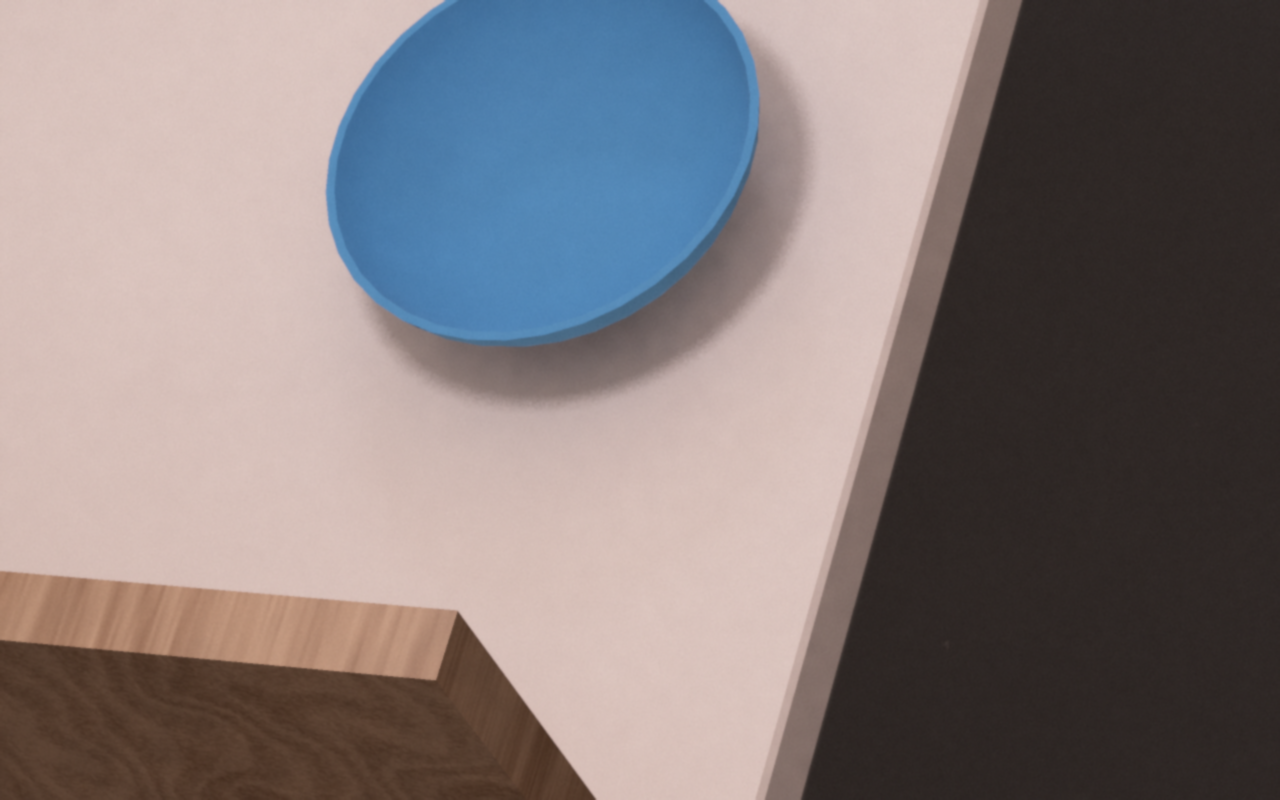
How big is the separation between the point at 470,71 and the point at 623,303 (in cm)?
13.0

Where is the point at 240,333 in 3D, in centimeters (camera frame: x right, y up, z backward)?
(-12.8, 2.1, -174.4)

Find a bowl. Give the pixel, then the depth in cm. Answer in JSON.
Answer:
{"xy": [542, 163], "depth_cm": 173.4}

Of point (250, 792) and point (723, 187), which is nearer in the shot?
point (250, 792)

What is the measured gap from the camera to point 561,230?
171.7cm

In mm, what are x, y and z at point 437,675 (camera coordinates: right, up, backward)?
(-51, -69, -1367)

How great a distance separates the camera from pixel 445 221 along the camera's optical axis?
1731 mm

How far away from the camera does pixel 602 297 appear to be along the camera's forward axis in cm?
169.6

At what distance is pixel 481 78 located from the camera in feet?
5.73

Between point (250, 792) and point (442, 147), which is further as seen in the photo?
point (442, 147)

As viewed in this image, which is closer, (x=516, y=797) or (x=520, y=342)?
(x=516, y=797)

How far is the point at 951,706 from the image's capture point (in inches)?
90.69

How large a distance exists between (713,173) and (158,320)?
0.631 ft

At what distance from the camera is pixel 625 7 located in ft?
5.68

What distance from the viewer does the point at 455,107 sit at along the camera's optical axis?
1.75m

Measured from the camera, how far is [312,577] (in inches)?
66.30

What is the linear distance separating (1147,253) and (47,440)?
768 mm

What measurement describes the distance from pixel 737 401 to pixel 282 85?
0.724 ft
